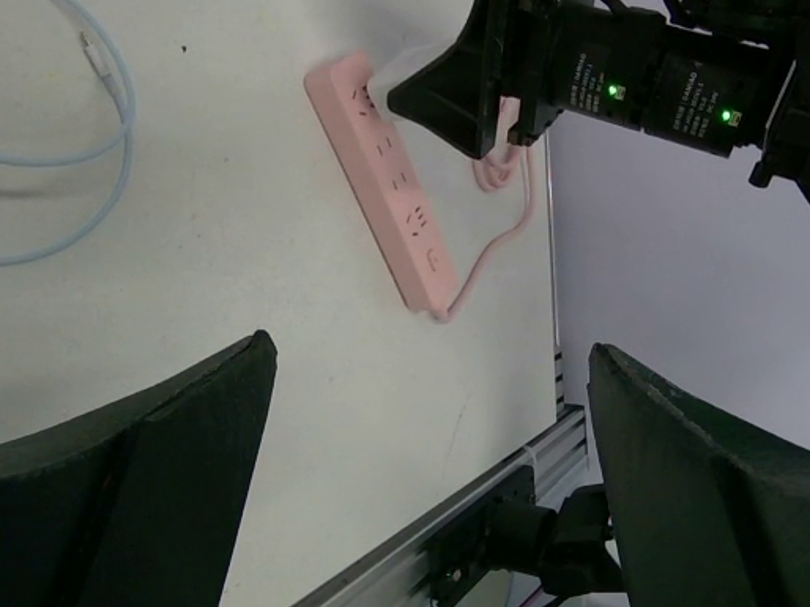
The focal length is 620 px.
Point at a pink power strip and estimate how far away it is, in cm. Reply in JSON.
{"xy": [367, 142], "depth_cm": 42.6}
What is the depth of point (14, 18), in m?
0.264
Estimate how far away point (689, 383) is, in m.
0.780
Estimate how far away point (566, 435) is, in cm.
80.9
